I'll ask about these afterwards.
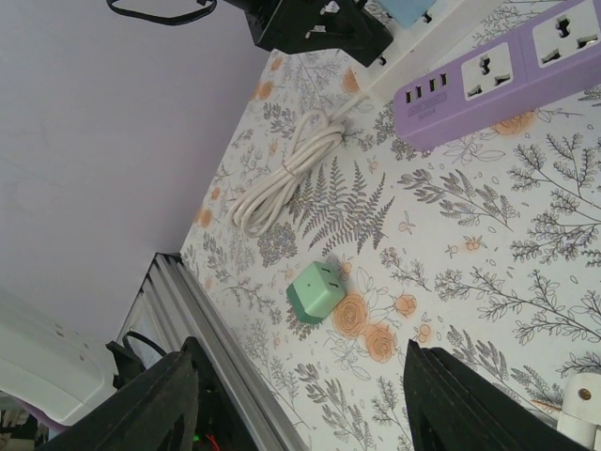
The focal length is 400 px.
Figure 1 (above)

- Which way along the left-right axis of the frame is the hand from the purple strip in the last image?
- left
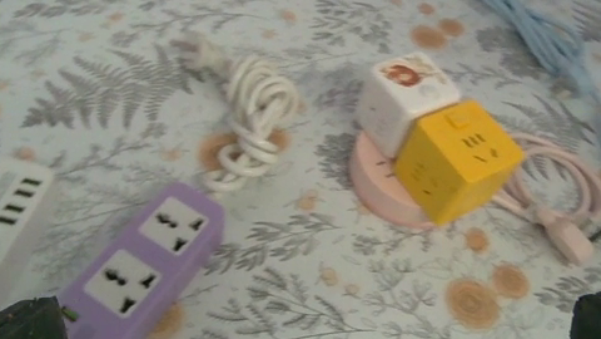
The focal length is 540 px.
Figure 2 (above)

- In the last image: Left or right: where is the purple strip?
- left
